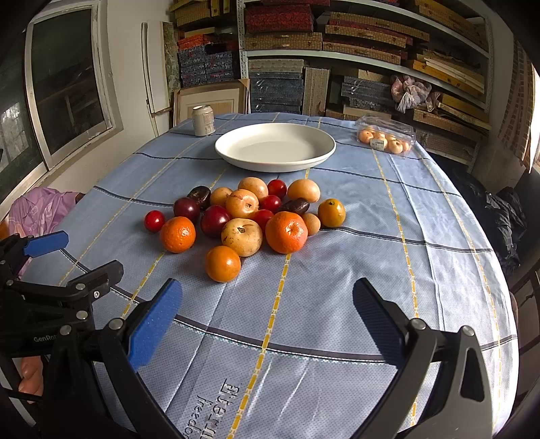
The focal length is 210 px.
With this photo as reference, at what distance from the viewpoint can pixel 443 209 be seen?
0.294 meters

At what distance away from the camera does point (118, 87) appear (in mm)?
922

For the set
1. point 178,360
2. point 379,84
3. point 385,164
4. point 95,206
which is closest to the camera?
point 178,360

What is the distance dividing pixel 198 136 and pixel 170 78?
1.344 m

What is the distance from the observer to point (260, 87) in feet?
4.255

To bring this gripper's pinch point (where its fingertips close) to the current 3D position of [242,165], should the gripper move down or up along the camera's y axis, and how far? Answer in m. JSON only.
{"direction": "up", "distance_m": 0.139}

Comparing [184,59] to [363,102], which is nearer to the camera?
[363,102]

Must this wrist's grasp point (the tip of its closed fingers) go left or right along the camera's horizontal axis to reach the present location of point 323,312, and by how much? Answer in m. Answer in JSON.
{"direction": "right", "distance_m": 0.056}

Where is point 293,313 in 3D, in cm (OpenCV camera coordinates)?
(2.7, 9.0, 19.0)

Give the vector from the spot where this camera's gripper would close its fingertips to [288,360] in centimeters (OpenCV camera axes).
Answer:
(1.8, 8.6, 2.6)

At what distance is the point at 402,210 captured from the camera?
297 mm

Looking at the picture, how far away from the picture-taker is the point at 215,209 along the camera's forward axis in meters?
0.254

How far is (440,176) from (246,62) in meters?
1.442

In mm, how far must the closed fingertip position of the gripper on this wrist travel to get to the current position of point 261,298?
86

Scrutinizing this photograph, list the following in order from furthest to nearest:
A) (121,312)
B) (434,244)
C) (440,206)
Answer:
(440,206) > (434,244) > (121,312)

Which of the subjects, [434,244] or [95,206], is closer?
[434,244]

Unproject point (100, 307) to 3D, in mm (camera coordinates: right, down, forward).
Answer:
(-208, 107, 180)

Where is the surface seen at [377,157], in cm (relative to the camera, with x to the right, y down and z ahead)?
(27.5, -16.2, 44.7)

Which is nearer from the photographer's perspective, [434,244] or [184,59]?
[434,244]

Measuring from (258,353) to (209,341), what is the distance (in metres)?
0.048

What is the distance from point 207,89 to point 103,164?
0.933 metres

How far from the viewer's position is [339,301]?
0.196 m

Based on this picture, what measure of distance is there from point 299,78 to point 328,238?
1.395 metres

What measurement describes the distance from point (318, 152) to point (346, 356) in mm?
392

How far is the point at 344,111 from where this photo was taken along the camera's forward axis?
122.0 cm

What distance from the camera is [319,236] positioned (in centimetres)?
26.4

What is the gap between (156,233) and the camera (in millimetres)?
276
